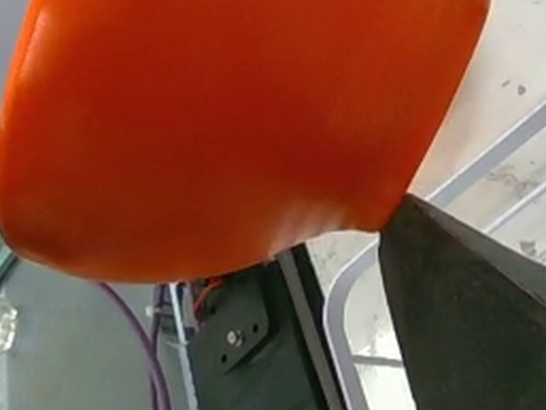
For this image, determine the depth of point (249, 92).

0.118 m

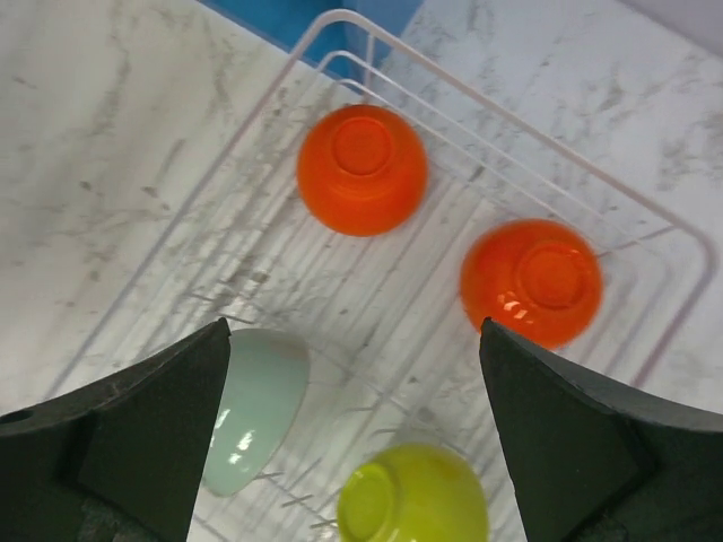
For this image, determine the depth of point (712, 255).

0.385 m

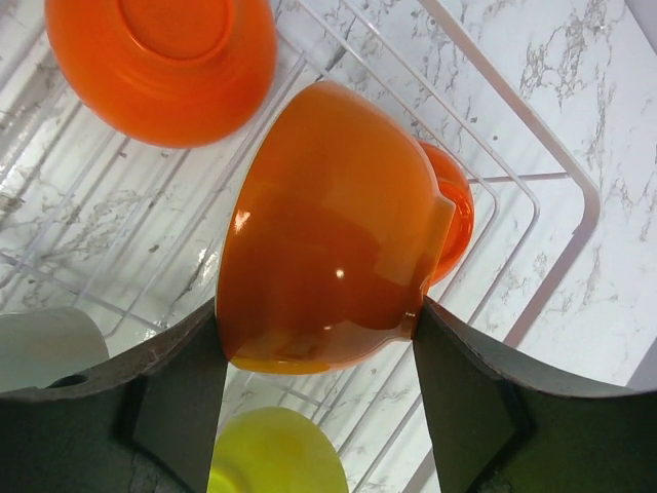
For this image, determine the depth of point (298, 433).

0.240 m

